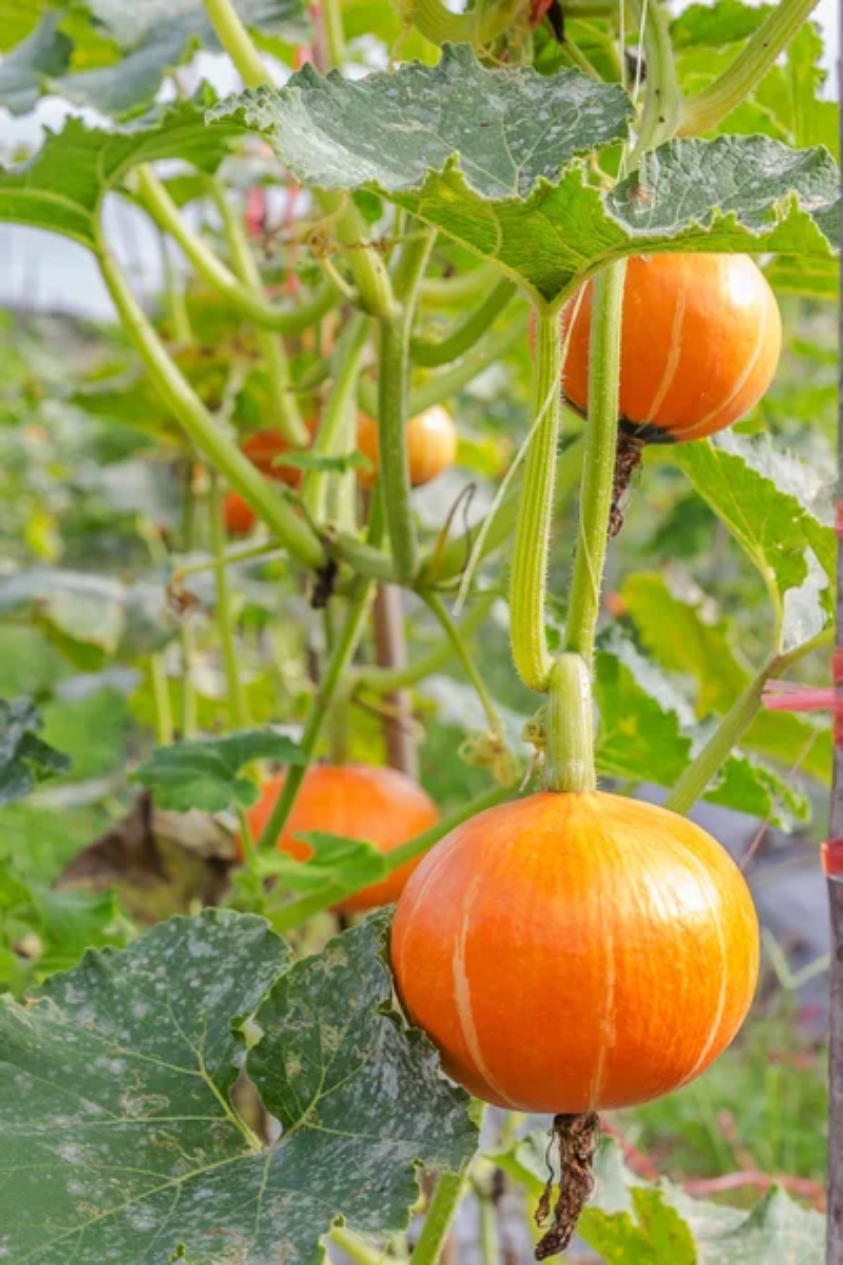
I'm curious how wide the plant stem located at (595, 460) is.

1.3 cm

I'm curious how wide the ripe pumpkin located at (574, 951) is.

15.2 cm

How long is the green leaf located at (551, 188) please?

26.4 cm

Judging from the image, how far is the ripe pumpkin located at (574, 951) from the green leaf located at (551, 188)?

31.1 cm

